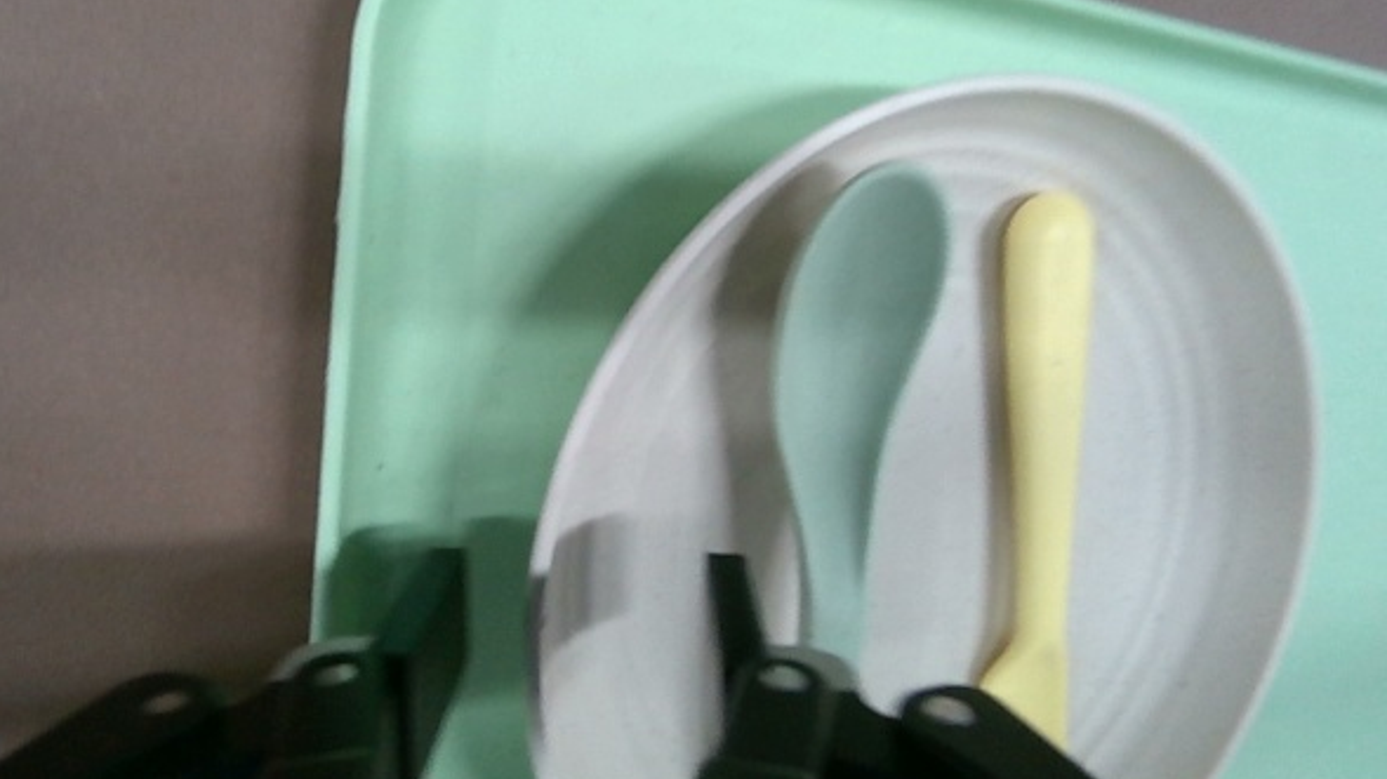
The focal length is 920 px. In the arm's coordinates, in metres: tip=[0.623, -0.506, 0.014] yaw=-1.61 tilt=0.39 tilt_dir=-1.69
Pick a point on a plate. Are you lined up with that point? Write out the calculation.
Plate: pixel (1199, 497)
Where the gripper would land: (583, 637)
Gap right in the image: about 0.157 m
Gap up in the image: about 0.004 m
Image right, in the arm's axes = (cos(yaw), sin(yaw)) = (cos(-1.61), sin(-1.61)) = (-0.039, -0.999)
Image up, in the arm's axes = (-sin(yaw), cos(yaw)) = (0.999, -0.039)
Move = gap right * image right + gap up * image up = 0.157 * (-0.039, -0.999) + 0.004 * (0.999, -0.039) = (-0.002, -0.157) m
Goal = tip + move = (0.623, -0.506) + (-0.002, -0.157) = (0.621, -0.663) m
Length of the move = sqrt((-0.002)^2 + (-0.157)^2) = 0.157 m
Lined up (within 0.02 m)? 0.157 >= 0.02, so no
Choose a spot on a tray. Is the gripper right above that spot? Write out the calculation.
Tray: pixel (495, 187)
Where the gripper would land: (583, 637)
Gap right in the image: about -0.012 m
Gap up in the image: about 0.082 m
Image right, in the arm's axes = (cos(yaw), sin(yaw)) = (cos(-1.61), sin(-1.61)) = (-0.039, -0.999)
Image up, in the arm's axes = (-sin(yaw), cos(yaw)) = (0.999, -0.039)
Move = gap right * image right + gap up * image up = -0.012 * (-0.039, -0.999) + 0.082 * (0.999, -0.039) = (0.082, 0.009) m
Goal = tip + move = (0.623, -0.506) + (0.082, 0.009) = (0.705, -0.497) m
Length of the move = sqrt(0.082^2 + 0.009^2) = 0.082 m
Lined up (within 0.02 m)? 0.082 >= 0.02, so no
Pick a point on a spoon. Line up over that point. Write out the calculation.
Spoon: pixel (846, 403)
Where the gripper would land: (583, 637)
Gap right in the image: about 0.044 m
Gap up in the image: about 0.042 m
Image right, in the arm's axes = (cos(yaw), sin(yaw)) = (cos(-1.61), sin(-1.61)) = (-0.039, -0.999)
Image up, in the arm's axes = (-sin(yaw), cos(yaw)) = (0.999, -0.039)
Move = gap right * image right + gap up * image up = 0.044 * (-0.039, -0.999) + 0.042 * (0.999, -0.039) = (0.040, -0.046) m
Goal = tip + move = (0.623, -0.506) + (0.040, -0.046) = (0.663, -0.552) m
Length of the move = sqrt(0.040^2 + (-0.046)^2) = 0.061 m
Lined up already (within 0.02 m)? 0.061 >= 0.02, so no
